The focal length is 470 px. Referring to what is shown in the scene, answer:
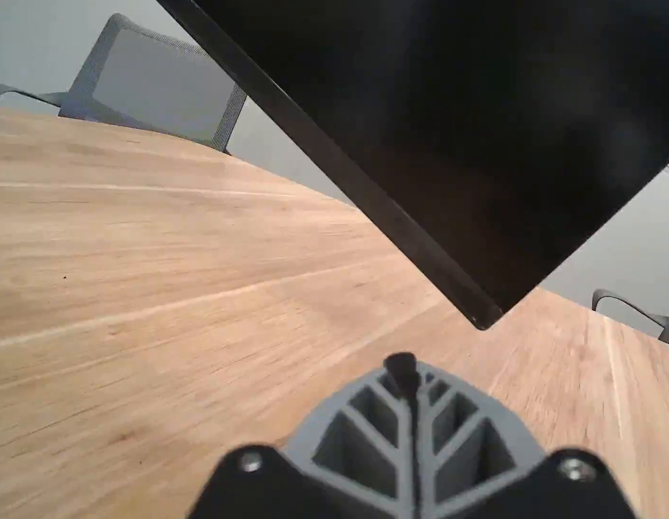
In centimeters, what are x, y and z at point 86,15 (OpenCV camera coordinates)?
(-116.1, -110.3, 205.3)

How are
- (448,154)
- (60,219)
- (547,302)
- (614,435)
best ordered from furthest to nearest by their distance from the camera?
(547,302) → (60,219) → (614,435) → (448,154)

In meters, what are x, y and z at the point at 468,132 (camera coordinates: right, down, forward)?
(0.051, -0.050, 0.175)

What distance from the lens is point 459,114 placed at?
175 millimetres

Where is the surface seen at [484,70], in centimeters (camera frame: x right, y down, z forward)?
(5.5, -7.2, 16.7)

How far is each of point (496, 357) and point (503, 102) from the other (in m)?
0.24

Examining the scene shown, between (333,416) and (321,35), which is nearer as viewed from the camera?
(333,416)

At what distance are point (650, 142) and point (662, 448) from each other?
24.6 centimetres

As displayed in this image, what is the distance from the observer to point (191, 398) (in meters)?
0.20

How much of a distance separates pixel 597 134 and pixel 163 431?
195mm

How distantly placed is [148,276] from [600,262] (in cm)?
239.3

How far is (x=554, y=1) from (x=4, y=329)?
0.26 meters

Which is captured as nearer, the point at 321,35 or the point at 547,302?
the point at 321,35

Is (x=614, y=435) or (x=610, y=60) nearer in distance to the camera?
(x=610, y=60)

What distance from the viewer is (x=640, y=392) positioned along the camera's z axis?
37.0cm

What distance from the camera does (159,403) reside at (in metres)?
0.19

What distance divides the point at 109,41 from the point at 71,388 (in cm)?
134.3

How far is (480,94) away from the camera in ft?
0.56

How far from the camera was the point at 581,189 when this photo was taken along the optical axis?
160 mm

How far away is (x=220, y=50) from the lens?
22.1 centimetres

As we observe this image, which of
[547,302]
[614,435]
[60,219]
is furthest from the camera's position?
[547,302]

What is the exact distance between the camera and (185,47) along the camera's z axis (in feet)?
4.10

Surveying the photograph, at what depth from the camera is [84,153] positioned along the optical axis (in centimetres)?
51.6
